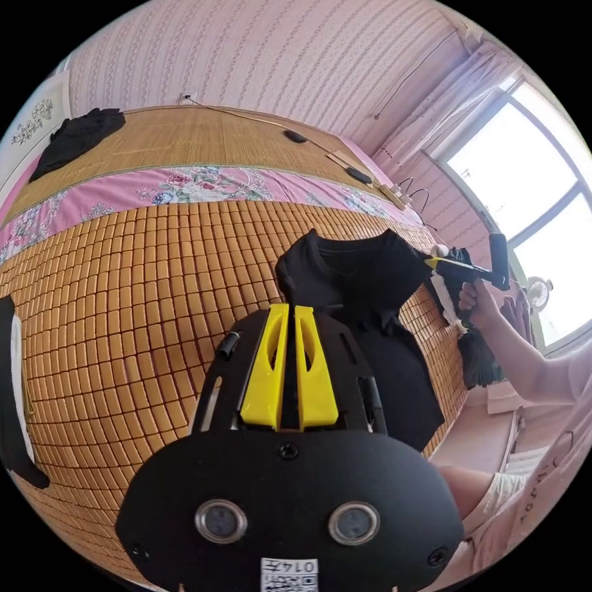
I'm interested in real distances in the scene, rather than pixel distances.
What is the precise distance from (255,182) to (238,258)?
316mm

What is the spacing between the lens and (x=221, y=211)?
1.388 feet

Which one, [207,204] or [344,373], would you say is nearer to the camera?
[344,373]

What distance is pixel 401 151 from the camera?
1331 millimetres

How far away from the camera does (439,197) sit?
4.329 feet

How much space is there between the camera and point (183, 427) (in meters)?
0.214

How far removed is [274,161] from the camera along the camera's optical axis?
64.2 centimetres

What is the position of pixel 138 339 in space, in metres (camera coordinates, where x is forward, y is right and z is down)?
(0.238, -0.258, 0.068)

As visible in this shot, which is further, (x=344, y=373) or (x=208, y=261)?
(x=208, y=261)

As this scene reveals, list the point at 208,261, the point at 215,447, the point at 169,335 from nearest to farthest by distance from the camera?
the point at 215,447 → the point at 169,335 → the point at 208,261

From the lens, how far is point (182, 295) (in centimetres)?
30.4

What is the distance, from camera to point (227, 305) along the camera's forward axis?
1.089 feet

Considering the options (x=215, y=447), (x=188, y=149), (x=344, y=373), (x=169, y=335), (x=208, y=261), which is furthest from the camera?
(x=188, y=149)

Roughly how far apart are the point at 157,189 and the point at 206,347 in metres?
0.436

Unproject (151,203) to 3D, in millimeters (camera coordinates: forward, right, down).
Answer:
(348, -354, -231)

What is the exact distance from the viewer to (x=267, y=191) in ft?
1.736

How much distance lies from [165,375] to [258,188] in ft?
1.779

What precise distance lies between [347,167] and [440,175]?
45.96 inches

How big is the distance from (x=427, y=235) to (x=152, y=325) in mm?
1459

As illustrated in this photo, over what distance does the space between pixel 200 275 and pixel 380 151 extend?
2145 mm

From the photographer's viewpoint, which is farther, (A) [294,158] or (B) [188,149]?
(A) [294,158]

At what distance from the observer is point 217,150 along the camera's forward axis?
1.785 ft

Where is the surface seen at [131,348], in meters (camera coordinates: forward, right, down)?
(0.226, -0.265, 0.082)
